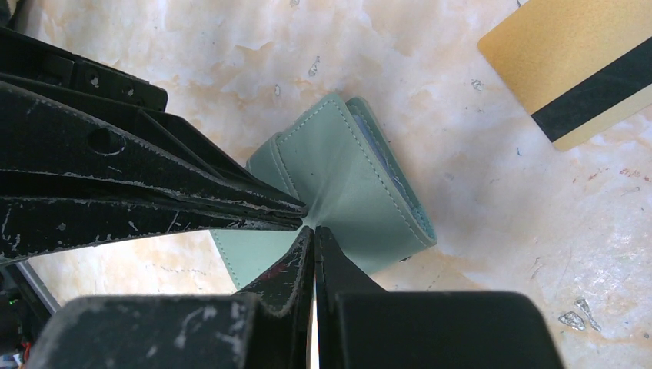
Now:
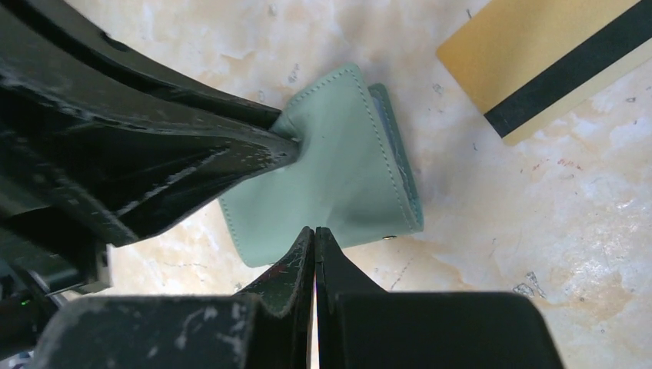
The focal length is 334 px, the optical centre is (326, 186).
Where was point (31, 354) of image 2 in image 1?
[16, 356]
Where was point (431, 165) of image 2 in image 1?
[466, 171]
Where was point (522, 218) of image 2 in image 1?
[573, 235]
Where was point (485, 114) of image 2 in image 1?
[533, 115]
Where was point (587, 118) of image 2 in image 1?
out of view
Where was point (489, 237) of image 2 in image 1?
[531, 255]
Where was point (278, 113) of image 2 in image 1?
moved
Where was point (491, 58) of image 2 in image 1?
[542, 51]
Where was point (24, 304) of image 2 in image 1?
[11, 303]
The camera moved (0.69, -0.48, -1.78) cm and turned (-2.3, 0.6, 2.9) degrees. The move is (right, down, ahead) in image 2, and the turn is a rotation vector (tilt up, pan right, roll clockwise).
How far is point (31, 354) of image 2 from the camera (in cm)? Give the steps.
In image 1: (16, 356)
Lens distortion: small
Corrected for the turn = (16, 356) rotated by (2.3, -0.6, -2.9) degrees = (24, 356)
Disparity in x = 24 - 31 = -7 px, too small to triangulate
Estimated depth ~ 36.7 cm
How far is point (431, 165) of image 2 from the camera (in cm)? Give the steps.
In image 1: (466, 171)
Lens distortion: small
Corrected for the turn = (466, 171) rotated by (2.3, -0.6, -2.9) degrees = (461, 151)
Disparity in x = 461 - 431 = 30 px
Pixels from centre = 461 - 326 = 135 px
Depth = (focal length * move right - pixels from centre * move ahead) / disparity = (334 * 0.69 - 135 * (-1.78)) / 30 = (230.46 - (-240.3)) / 30 = 470.76 / 30 = 15.7 cm
